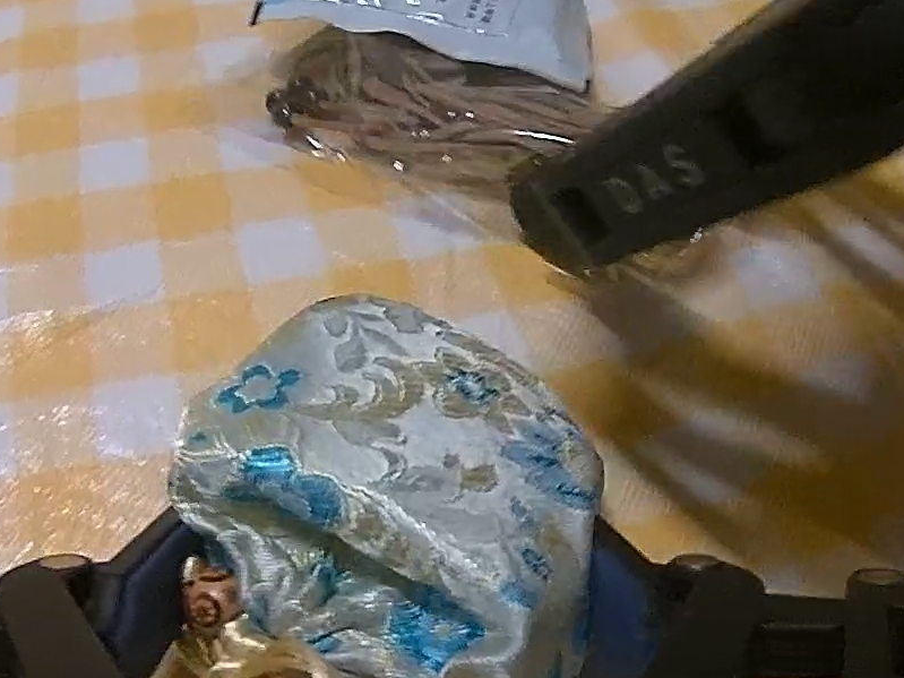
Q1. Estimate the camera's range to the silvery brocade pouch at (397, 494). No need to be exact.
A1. 12 cm

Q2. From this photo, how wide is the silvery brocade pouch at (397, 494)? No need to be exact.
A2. 7 cm

